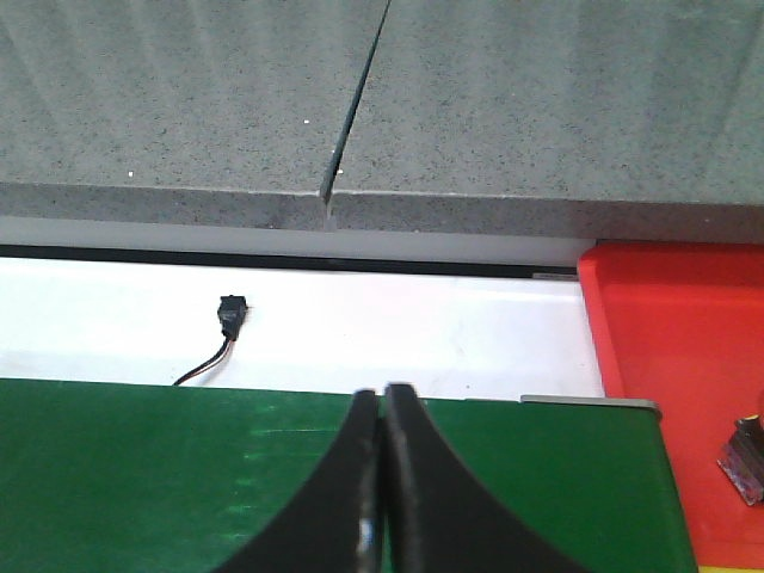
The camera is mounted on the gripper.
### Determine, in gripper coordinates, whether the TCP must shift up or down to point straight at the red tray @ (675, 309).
down

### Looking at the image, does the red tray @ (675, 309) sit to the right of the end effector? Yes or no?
yes

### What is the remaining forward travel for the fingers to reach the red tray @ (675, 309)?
about 13.7 inches

